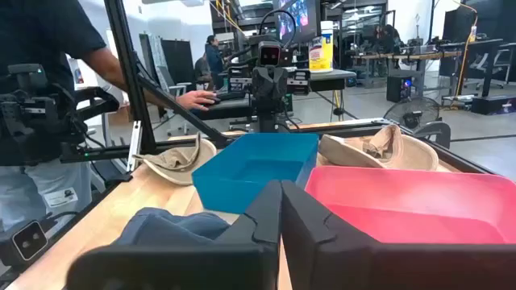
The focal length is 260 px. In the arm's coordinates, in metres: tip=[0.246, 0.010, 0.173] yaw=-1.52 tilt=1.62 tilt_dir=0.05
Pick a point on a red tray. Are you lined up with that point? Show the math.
Red tray: at (407, 205)
Going straight down, the gripper lands: below the image
Gap right in the image ≈ 0.204 m
Gap up in the image ≈ 0.248 m
Image right, in the arm's axes = (cos(yaw), sin(yaw)) = (cos(-1.52), sin(-1.52)) = (0.051, -0.999)
Image up, in the arm's axes = (-sin(yaw), cos(yaw)) = (0.999, 0.051)
Move = gap right × image right + gap up × image up = 0.204 × (0.051, -0.999) + 0.248 × (0.999, 0.051) = (0.258, -0.191) m
Goal = tip + move = (0.246, 0.010) + (0.258, -0.191) = (0.504, -0.181) m
Distance to move = √(0.258² + (-0.191)²) = 0.321 m
Lined up (within 0.02 m)? 0.321 ≥ 0.02, so no
